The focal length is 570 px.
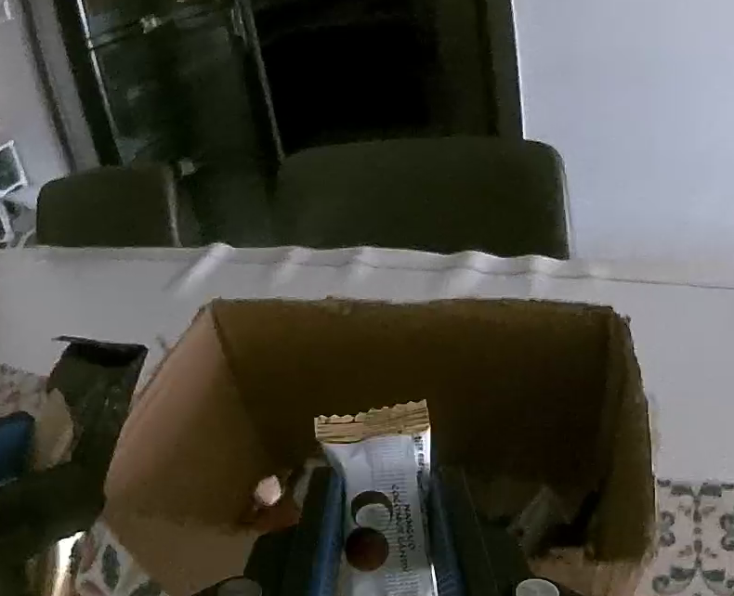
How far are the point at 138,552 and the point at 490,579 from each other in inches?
8.68

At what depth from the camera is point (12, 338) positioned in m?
0.676

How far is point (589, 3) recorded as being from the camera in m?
1.062

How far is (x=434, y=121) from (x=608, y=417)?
4.539 feet

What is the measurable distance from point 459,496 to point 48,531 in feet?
0.306

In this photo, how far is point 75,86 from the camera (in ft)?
5.791

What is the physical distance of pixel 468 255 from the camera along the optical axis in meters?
0.639

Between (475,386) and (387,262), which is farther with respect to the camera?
(387,262)

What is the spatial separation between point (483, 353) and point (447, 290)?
296 mm

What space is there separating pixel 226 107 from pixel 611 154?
1.122 m

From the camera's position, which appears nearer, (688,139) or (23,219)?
(688,139)

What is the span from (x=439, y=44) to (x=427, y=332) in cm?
131.3

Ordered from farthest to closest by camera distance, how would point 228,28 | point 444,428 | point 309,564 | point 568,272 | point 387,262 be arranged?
point 228,28
point 387,262
point 568,272
point 444,428
point 309,564

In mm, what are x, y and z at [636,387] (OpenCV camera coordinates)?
(112, 36, 218)

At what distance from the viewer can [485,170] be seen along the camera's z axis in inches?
25.46

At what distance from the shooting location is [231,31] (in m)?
1.500

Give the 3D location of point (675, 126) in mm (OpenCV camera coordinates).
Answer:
(703, -403, 1140)

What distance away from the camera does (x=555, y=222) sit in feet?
2.053

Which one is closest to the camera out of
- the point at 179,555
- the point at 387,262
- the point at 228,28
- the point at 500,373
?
the point at 179,555

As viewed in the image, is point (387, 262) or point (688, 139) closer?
point (387, 262)

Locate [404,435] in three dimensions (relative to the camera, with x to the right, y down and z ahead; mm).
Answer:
(8, 29, 117)

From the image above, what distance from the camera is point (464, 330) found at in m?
0.294

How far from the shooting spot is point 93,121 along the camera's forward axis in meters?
1.832
